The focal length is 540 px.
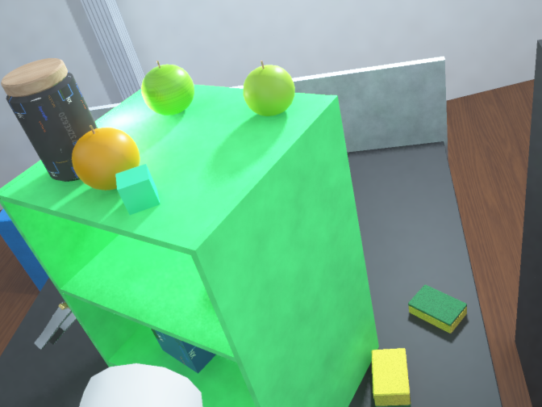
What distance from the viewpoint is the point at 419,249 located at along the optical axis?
1.205m

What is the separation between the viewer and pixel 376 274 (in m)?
1.175

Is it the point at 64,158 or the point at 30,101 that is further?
the point at 64,158

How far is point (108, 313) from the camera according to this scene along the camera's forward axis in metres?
0.891

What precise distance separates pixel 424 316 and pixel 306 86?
71.3cm

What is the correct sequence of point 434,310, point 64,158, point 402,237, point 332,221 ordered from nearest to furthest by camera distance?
point 64,158
point 332,221
point 434,310
point 402,237

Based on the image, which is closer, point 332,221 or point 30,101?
point 30,101

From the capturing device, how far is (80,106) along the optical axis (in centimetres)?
65.5

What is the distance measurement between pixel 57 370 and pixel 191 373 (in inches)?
18.33

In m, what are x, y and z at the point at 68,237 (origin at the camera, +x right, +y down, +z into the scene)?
(-0.295, 0.049, 0.802)

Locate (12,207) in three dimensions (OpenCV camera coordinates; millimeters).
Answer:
(-337, 5, 723)

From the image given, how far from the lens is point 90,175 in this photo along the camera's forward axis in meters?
0.612

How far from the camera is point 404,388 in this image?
2.956 feet

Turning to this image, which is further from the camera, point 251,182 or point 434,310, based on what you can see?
point 434,310

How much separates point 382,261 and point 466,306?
0.227 m

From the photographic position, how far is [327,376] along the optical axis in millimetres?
846

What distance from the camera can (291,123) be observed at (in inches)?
26.83

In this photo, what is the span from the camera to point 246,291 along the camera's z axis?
61.2 cm

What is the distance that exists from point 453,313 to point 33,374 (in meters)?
0.878

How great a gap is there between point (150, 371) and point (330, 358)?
0.519 metres

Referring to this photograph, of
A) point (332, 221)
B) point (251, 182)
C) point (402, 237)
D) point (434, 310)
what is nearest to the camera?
point (251, 182)

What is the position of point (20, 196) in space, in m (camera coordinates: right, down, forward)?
(-0.310, -0.009, 0.687)

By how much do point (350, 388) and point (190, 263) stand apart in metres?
0.377
